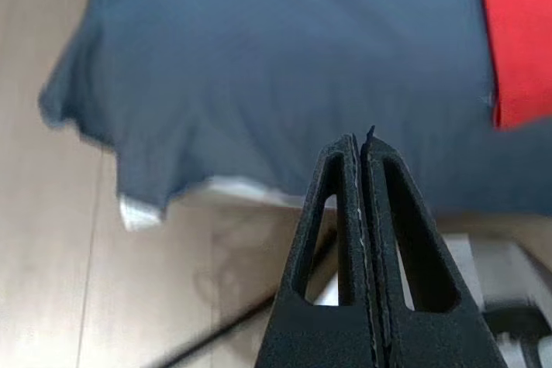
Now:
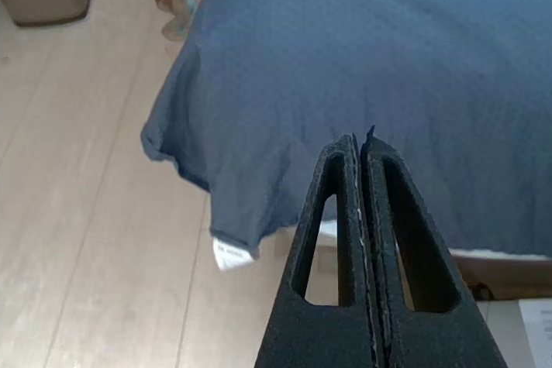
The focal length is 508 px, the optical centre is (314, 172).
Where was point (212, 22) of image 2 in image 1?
out of view
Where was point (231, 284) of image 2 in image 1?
[135, 231]
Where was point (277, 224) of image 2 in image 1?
[185, 187]
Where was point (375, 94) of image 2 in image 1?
[281, 73]
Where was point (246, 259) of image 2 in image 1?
[156, 223]
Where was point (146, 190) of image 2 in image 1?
[36, 136]
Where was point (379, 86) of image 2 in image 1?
[285, 66]
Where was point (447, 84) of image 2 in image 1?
[348, 65]
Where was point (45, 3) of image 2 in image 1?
out of view
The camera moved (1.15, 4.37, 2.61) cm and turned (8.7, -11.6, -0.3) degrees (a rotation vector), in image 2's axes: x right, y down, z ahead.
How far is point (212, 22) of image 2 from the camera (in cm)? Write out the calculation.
In image 1: out of view, so can't triangulate
Estimated depth ≈ 40.5 cm
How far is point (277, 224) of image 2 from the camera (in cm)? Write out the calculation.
In image 1: (185, 187)
Lens distortion: small
With the camera's turn undone = (185, 187) rotated by (-8.7, 11.6, 0.3) degrees = (289, 263)
Parallax in y = 263 − 224 = 39 px
Pixels from centre = 263 − 172 = 91 px
Depth = (focal length × move down − pixels from centre × move ahead) / parallax = (508 × 4.37 − 91 × 2.61) / 39 = (2219.96 − 237.51) / 39 = 1982.45 / 39 = 50.8 cm
